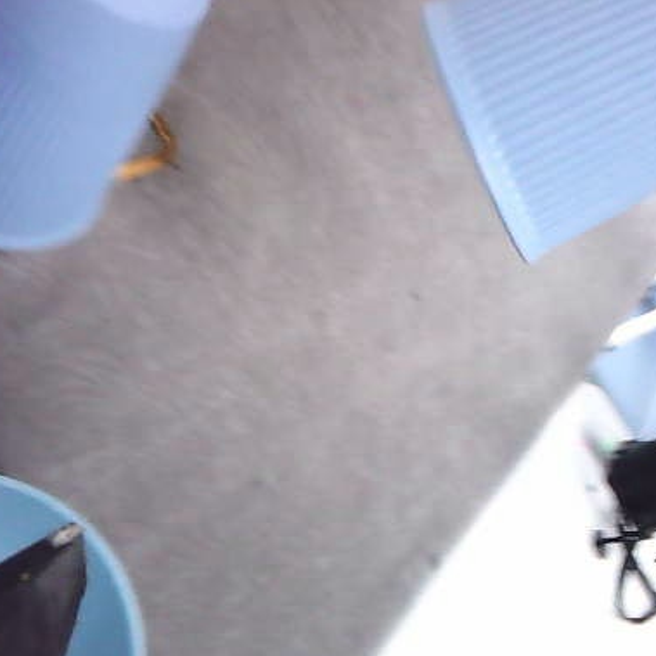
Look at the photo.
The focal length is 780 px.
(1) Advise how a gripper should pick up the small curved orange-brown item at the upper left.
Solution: Approach it slowly from above and pinch it gently near its middle, keeping clear of the blue object beside it.
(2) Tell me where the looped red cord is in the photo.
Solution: The looped cord is black, at the lower right.
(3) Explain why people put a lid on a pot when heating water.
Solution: A lid traps heat and steam, so the water boils faster and uses less energy.
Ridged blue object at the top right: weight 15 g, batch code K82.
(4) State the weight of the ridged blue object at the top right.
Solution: The ridged blue object weighs 15 g.
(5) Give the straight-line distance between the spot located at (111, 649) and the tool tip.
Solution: approximately 0.166 meters
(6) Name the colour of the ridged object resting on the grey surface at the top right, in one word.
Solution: Blue
